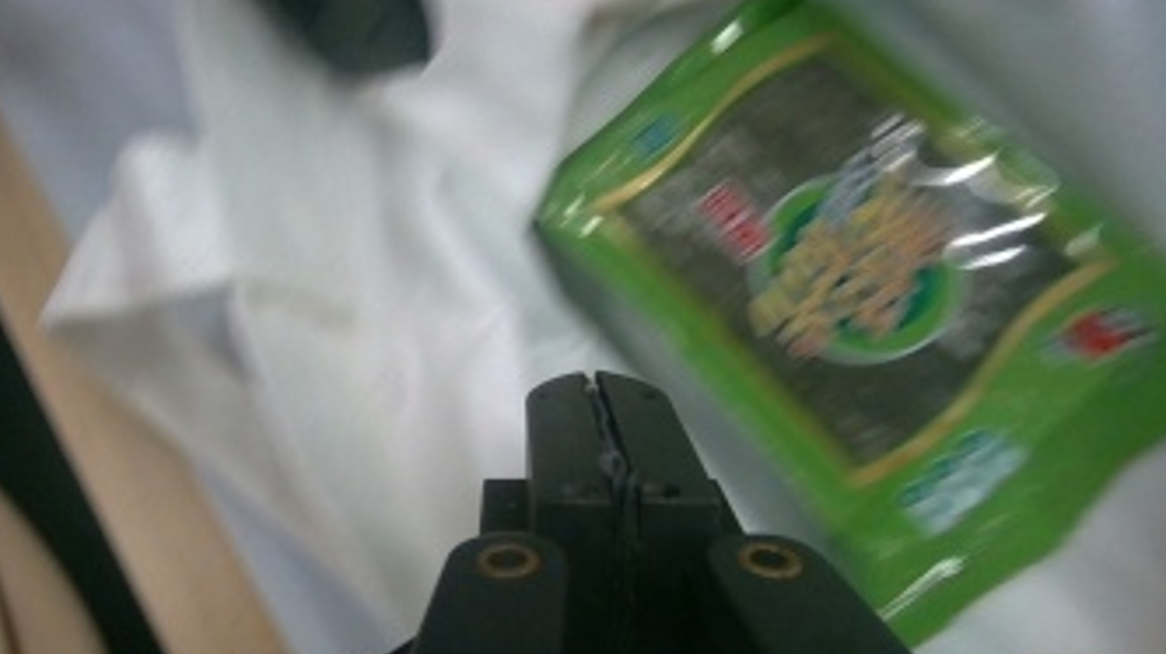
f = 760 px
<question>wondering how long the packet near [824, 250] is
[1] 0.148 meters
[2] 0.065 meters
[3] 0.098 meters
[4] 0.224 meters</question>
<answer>1</answer>
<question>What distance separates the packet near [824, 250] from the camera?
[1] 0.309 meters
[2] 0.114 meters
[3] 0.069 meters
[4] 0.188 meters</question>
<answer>4</answer>
